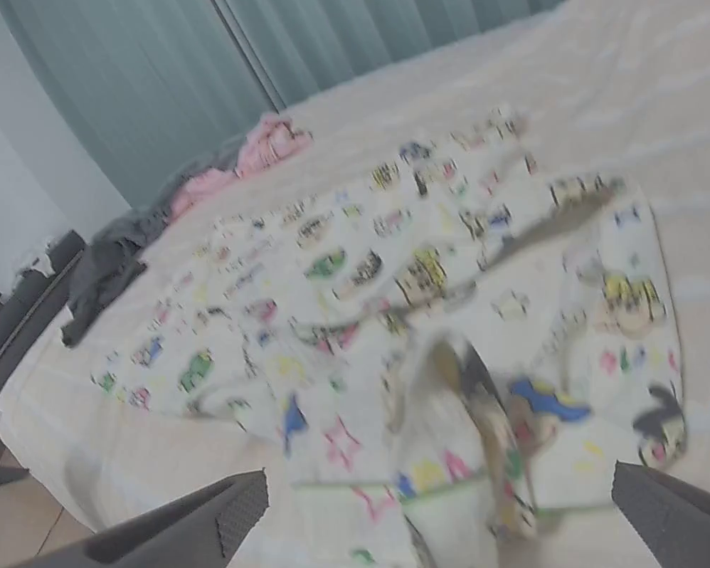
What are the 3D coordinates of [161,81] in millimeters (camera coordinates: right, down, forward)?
(-1092, -1083, 1806)

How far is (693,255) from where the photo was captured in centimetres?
16.0

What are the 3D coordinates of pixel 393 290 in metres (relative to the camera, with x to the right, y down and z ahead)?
(0.027, 0.004, 0.260)

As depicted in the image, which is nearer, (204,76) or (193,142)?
(204,76)

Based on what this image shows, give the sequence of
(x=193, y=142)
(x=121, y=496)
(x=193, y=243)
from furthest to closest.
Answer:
(x=193, y=142) > (x=193, y=243) > (x=121, y=496)

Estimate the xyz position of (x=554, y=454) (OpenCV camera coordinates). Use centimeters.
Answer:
(7.6, 6.8, 12.3)

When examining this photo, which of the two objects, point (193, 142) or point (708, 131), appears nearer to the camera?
point (708, 131)

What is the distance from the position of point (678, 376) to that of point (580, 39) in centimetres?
58.1

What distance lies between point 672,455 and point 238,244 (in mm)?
525

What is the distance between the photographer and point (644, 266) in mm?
163

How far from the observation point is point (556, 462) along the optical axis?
0.395 feet

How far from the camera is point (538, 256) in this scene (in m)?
0.23

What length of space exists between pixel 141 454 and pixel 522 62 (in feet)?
2.48

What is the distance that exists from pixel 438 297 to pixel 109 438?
1.241ft

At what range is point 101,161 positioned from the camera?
91.43 inches

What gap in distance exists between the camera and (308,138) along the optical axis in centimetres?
83.9

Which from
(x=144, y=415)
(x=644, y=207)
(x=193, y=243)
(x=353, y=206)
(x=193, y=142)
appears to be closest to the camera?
(x=644, y=207)

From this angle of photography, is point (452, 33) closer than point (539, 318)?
No

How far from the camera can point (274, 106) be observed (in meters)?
1.76

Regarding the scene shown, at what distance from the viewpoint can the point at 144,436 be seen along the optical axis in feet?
1.05

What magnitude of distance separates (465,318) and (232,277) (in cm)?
32.1

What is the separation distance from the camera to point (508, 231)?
23.9 cm

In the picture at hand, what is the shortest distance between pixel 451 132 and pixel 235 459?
0.44 m
